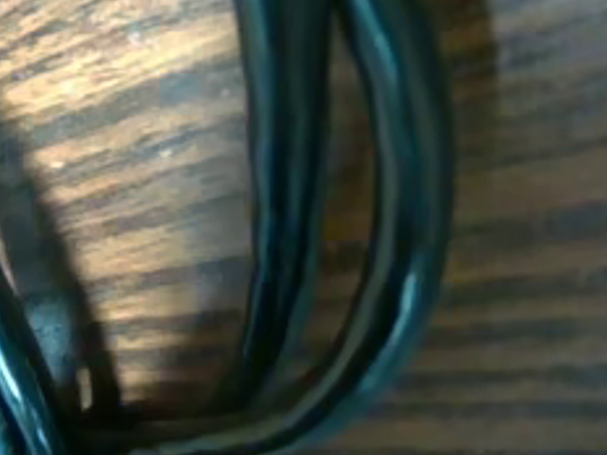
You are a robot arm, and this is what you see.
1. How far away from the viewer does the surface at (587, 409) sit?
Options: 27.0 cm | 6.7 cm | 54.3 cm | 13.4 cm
6.7 cm
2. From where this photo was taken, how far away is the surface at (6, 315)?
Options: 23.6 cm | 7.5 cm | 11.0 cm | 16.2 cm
7.5 cm
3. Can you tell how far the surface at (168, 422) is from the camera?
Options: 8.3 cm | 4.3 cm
8.3 cm
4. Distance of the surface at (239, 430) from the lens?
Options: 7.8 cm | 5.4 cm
7.8 cm
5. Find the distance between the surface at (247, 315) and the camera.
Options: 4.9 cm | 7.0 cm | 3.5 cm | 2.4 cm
7.0 cm
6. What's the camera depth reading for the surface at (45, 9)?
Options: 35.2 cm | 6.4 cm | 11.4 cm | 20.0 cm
6.4 cm
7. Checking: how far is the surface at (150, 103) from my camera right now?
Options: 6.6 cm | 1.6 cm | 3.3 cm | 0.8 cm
6.6 cm
